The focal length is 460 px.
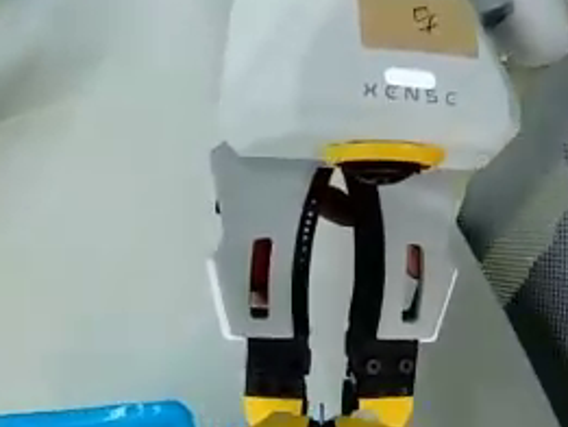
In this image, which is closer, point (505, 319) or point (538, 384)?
point (538, 384)

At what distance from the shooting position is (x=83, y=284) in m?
0.322

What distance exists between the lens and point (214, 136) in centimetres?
43.8

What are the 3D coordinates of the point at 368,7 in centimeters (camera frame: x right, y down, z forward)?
(1.6, -4.0, 8.1)

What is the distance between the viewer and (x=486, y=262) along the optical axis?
33.1 cm

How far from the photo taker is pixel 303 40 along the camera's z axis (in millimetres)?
85

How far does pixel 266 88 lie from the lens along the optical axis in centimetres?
9.1

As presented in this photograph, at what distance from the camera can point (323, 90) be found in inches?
3.27

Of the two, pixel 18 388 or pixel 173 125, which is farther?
pixel 173 125

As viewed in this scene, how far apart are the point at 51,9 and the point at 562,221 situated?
107.2cm

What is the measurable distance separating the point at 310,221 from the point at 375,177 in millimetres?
45

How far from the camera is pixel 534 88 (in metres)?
0.270

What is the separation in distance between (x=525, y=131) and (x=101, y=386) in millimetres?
331

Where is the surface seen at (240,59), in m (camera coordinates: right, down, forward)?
(-0.010, -0.035, 0.100)

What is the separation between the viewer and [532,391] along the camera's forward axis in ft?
0.752

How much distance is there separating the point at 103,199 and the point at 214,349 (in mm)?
190

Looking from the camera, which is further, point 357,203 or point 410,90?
point 357,203

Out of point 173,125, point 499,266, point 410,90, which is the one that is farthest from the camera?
point 173,125

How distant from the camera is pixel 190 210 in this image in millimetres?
369

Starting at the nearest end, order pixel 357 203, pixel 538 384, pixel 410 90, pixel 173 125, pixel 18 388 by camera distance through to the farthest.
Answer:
pixel 410 90 → pixel 357 203 → pixel 538 384 → pixel 18 388 → pixel 173 125

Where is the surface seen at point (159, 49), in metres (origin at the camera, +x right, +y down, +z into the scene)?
(-0.179, -0.233, 0.610)

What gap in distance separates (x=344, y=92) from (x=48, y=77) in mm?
662
